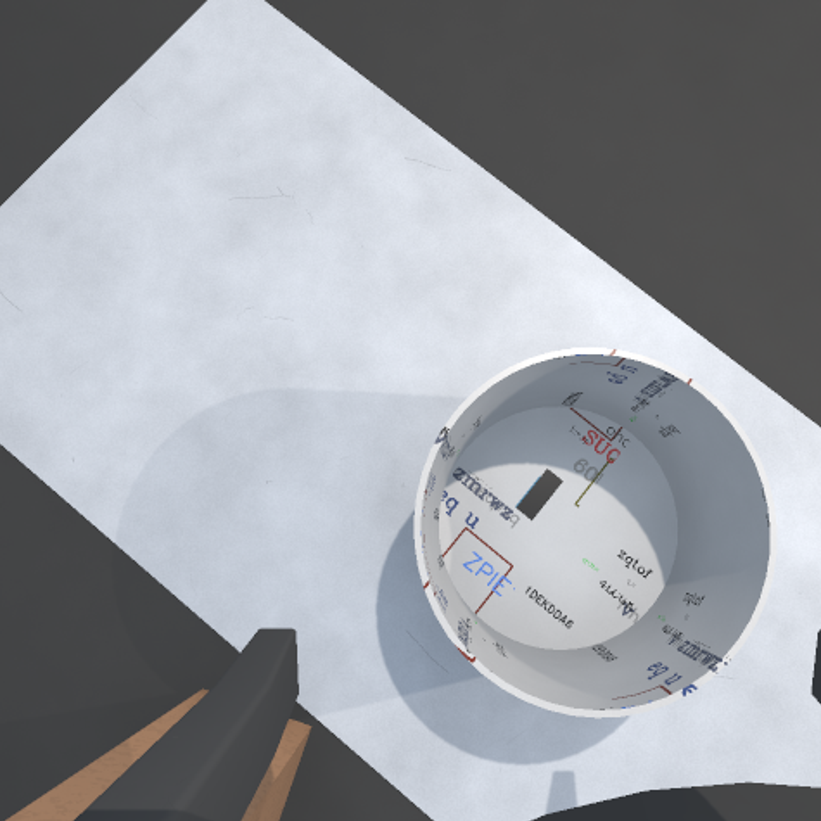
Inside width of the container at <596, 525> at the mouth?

4.1 inches

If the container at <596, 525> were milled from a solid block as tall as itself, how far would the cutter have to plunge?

2.8 inches

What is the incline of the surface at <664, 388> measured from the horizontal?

87°

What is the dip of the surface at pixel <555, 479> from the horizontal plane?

0°

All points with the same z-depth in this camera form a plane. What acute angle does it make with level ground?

10°

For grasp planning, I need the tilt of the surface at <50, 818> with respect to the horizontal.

90°

